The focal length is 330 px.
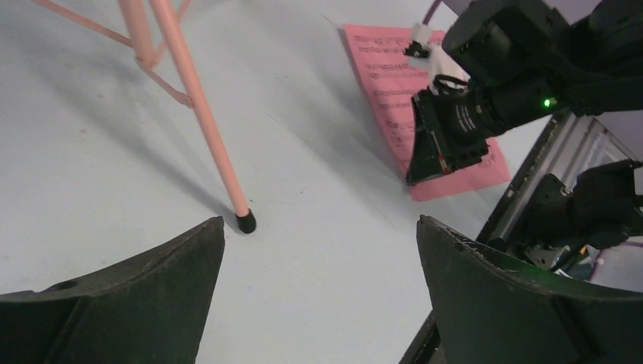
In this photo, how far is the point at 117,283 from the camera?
2.98 inches

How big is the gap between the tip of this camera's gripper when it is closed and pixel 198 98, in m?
0.175

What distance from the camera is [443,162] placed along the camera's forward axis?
0.357 meters

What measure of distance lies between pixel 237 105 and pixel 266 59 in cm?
8.8

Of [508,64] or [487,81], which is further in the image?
[487,81]

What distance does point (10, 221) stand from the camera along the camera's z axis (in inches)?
12.03

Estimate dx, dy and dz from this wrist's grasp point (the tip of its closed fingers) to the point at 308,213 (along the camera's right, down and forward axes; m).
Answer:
(-0.016, 0.019, 0.247)

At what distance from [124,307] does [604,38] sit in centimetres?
32.9

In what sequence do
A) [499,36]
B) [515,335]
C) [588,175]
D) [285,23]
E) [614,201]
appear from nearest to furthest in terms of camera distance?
[515,335], [499,36], [614,201], [588,175], [285,23]

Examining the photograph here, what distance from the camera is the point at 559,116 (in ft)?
2.025

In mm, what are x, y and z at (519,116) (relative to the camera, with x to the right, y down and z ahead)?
(182, -61, 301)

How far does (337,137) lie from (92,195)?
0.289 meters

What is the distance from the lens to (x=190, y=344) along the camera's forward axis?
0.111 m

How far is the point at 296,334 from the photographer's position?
1.132ft

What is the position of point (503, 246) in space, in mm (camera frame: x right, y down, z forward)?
(254, 90, 457)

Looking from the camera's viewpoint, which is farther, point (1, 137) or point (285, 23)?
point (285, 23)

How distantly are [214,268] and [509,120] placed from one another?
0.297 m

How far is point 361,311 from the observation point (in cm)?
37.4

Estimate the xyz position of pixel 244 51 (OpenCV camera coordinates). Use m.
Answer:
(-0.110, -0.180, 0.449)

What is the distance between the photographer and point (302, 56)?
47.6cm

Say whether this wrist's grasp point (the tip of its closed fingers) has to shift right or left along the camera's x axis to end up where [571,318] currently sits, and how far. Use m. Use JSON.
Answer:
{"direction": "right", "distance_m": 0.045}

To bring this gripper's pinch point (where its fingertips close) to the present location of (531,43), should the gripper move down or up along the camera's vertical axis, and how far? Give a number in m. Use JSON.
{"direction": "up", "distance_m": 0.127}

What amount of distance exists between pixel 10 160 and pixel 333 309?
14.39 inches

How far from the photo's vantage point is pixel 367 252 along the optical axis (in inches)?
15.77

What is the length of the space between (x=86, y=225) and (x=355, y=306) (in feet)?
0.966

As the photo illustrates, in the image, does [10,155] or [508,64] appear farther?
[10,155]

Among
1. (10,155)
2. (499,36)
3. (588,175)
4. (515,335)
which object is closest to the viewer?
(515,335)
